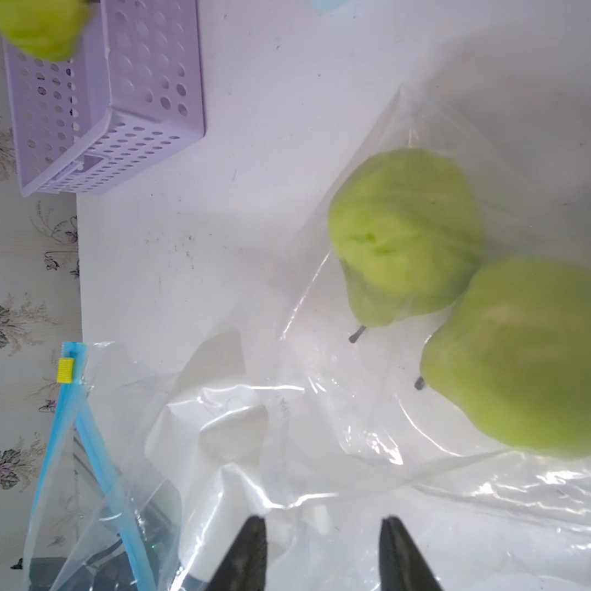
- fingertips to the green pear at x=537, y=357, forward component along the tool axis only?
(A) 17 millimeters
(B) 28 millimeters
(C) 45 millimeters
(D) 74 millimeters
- C
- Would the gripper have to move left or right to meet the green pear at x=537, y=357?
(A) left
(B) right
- B
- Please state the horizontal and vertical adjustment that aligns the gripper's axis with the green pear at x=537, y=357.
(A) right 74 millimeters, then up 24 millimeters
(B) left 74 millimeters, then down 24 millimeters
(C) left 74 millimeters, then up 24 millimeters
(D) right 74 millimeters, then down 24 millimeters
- A
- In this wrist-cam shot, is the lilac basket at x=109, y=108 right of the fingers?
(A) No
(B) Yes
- A
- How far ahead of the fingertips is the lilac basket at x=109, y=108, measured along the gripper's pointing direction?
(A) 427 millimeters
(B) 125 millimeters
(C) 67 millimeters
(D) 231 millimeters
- D
